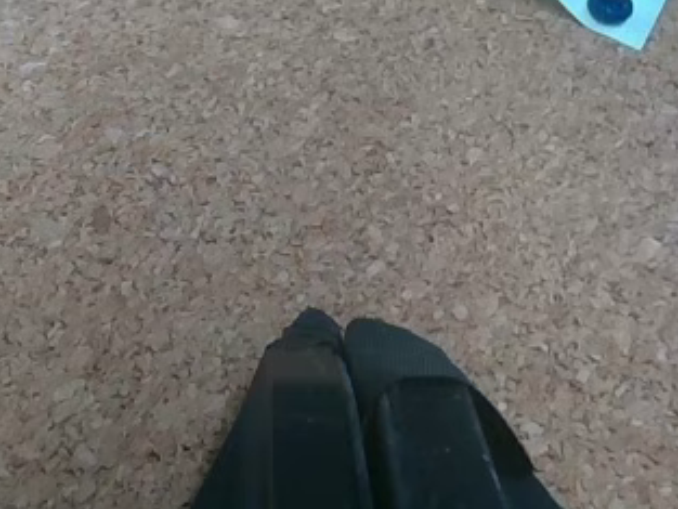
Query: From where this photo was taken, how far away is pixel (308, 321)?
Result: 10.5 centimetres
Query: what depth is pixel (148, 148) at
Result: 12.1 centimetres
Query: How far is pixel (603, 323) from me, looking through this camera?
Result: 11.6 centimetres
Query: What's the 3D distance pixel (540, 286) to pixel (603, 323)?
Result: 0.9 centimetres
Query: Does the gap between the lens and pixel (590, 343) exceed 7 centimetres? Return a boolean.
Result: true
